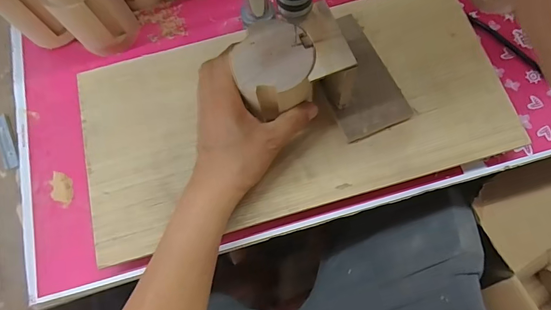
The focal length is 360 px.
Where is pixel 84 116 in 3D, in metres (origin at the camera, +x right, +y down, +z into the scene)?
(-0.227, -0.046, 0.442)

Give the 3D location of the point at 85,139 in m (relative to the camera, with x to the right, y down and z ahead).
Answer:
(-0.223, -0.018, 0.437)

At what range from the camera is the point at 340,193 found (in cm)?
40.0

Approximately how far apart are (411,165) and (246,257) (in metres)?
0.73

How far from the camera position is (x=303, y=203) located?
1.306 feet

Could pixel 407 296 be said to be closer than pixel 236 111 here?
No

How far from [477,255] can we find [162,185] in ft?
1.36

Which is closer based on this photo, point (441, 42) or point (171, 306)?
point (171, 306)

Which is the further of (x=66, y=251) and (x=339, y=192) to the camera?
(x=66, y=251)

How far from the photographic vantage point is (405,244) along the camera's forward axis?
19.25 inches

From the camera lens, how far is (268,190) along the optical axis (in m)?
0.40

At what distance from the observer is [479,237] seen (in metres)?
0.50

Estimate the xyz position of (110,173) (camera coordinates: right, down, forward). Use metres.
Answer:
(-0.188, 0.021, 0.424)

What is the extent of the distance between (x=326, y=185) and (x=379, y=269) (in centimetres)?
17.3

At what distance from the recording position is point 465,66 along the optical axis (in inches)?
16.66

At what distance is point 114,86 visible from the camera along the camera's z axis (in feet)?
1.48

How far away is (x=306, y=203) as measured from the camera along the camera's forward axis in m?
0.40

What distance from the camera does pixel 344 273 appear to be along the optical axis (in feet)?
1.69

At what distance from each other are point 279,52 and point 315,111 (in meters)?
0.07

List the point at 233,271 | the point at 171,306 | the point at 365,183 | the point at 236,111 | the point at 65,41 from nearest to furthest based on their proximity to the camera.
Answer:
the point at 171,306
the point at 236,111
the point at 365,183
the point at 65,41
the point at 233,271

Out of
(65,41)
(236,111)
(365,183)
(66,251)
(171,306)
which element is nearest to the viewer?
(171,306)

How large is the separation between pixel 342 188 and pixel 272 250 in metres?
0.69

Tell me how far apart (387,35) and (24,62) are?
1.592 ft
